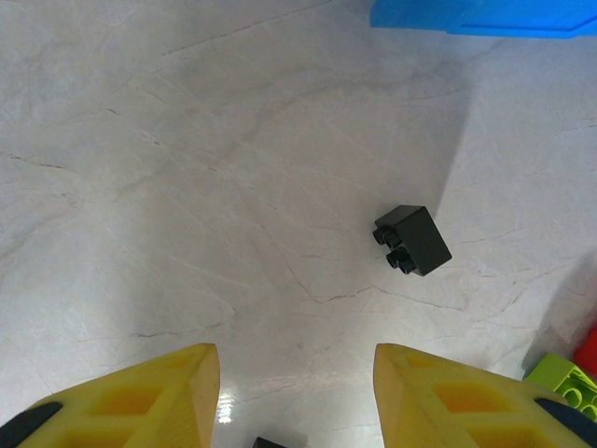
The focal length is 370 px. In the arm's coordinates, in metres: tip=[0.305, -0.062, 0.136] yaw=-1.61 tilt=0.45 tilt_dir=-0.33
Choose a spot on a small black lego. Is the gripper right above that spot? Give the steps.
Small black lego: pixel (407, 229)
Going straight down, the gripper lands at: (266, 281)
Offset right in the picture ≈ 0.069 m
Offset up in the picture ≈ 0.031 m
Picture right, in the arm's axes = (cos(yaw), sin(yaw)) = (cos(-1.61), sin(-1.61)) = (-0.039, -0.999)
Picture up, in the arm's axes = (-sin(yaw), cos(yaw)) = (0.999, -0.039)
Move = offset right × picture right + offset up × picture up = 0.069 × (-0.039, -0.999) + 0.031 × (0.999, -0.039) = (0.028, -0.070) m
Goal = tip + move = (0.305, -0.062) + (0.028, -0.070) = (0.333, -0.132) m
Length of the move = √(0.028² + (-0.070)²) = 0.075 m
Lined up (within 0.02 m)? 0.075 ≥ 0.02, so no
